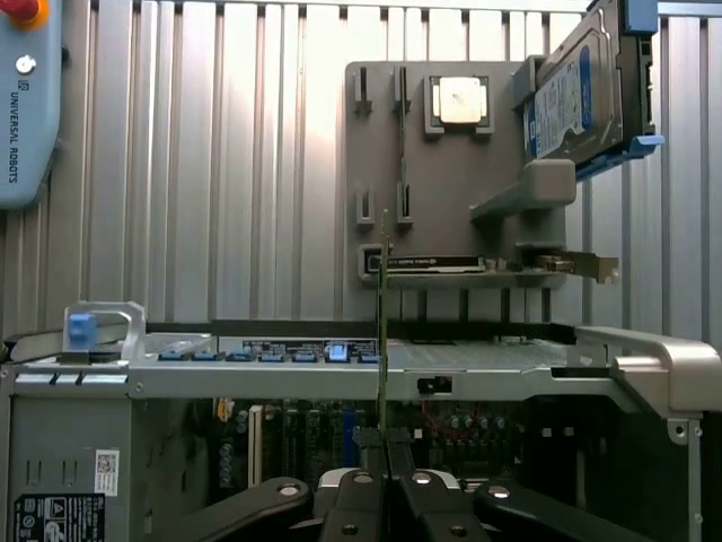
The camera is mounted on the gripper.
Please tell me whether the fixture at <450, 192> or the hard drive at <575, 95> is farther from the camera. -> The fixture.
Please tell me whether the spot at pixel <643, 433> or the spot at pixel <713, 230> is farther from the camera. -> The spot at pixel <713, 230>.
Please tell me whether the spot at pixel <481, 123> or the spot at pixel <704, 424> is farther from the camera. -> The spot at pixel <481, 123>.
